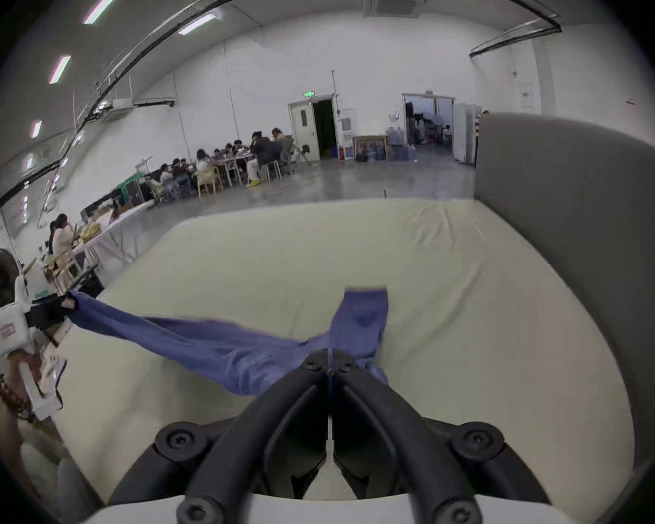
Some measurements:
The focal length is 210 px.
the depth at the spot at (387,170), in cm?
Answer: 450.0 cm
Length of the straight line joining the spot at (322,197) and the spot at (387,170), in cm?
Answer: 240.5 cm
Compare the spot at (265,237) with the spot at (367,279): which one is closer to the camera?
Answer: The spot at (367,279)
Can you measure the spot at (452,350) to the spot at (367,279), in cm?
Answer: 28.5 cm
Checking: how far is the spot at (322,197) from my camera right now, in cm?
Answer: 298.1 cm
